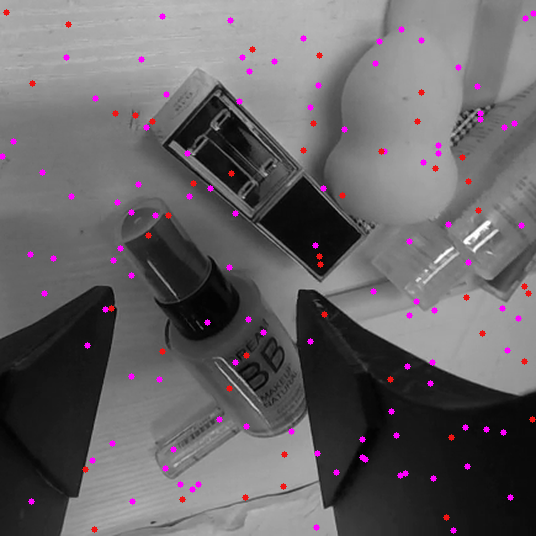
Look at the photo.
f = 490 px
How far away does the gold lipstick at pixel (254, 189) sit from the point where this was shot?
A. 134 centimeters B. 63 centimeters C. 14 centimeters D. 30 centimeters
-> C. 14 centimeters
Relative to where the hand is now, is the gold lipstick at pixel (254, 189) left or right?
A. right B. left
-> A. right
